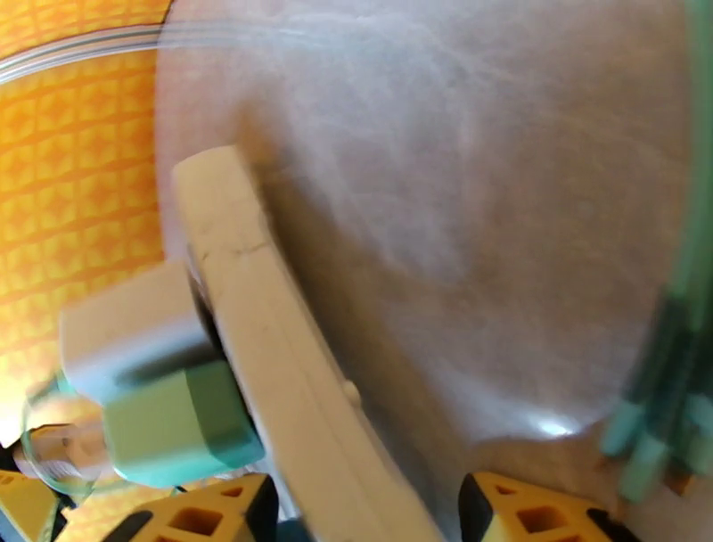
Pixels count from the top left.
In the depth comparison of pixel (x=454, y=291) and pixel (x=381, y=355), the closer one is pixel (x=454, y=291).
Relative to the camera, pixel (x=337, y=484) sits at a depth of 7.9 centimetres.
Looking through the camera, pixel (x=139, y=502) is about 50.8 centimetres away.
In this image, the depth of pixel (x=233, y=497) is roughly 7.2 centimetres.
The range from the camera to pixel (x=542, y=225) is 6.3 centimetres.
